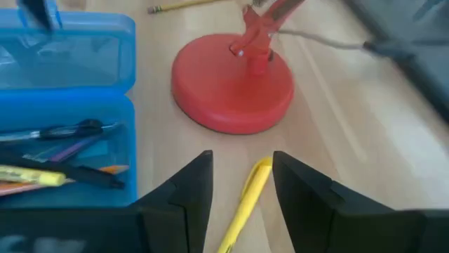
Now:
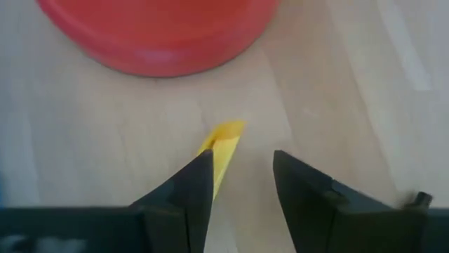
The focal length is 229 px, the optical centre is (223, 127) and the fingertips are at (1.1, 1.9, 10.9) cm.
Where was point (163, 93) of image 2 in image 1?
[227, 142]
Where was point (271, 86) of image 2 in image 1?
[284, 146]
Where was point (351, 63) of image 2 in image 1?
[325, 142]
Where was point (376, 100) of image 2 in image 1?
[339, 161]
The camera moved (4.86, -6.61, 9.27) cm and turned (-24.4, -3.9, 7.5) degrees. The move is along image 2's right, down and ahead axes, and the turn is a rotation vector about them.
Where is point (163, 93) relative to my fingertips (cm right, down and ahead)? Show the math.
Same point in image 1: (227, 142)
Lens distortion: small
Corrected for the turn = (227, 142) rotated by (24.4, 3.9, -7.5) degrees = (239, 39)
Disparity in x = 239 - 163 = 76 px
Pixels from centre = 239 - 223 = 16 px
Depth = (focal length · move right - pixels from centre · move ahead) / disparity = (229 · 4.86 - 16 · 9.27) / 76 = (1112.94 - 148.32) / 76 = 964.62 / 76 = 12.7 cm
Right of the camera = (x - centre x) · depth / focal length = (163 - 223) · 12.7 / 229 = -3.3 cm
Down from the camera = (y - centre y) · depth / focal length = (93 - 127) · 12.7 / 229 = -1.9 cm
Offset = (right, down, depth) - fingertips = (-3.3, -1.9, 12.7) - (1.1, 1.9, 10.9) = (-4.4, -3.8, 1.8) cm
If I closed now, would that point be between the fingertips? no
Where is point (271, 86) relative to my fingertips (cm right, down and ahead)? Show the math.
Same point in image 1: (284, 146)
Lens distortion: small
Corrected for the turn = (284, 146) rotated by (24.4, 3.9, -7.5) degrees = (301, 34)
Disparity in y = 34 - 86 = -52 px
Pixels from centre = 34 - 127 = -93 px
Depth = (focal length · move down - pixels from centre · move ahead) / disparity = (229 · (-6.61) - (-93) · 9.27) / (-52) = (-1513.69 - (-862.11)) / (-52) = -651.58 / (-52) = 12.5 cm
Right of the camera = (x - centre x) · depth / focal length = (271 - 223) · 12.5 / 229 = 2.6 cm
Down from the camera = (y - centre y) · depth / focal length = (86 - 127) · 12.5 / 229 = -2.2 cm
Offset = (right, down, depth) - fingertips = (2.6, -2.2, 12.5) - (1.1, 1.9, 10.9) = (1.5, -4.1, 1.6) cm
If I closed now, would that point be between the fingertips? no
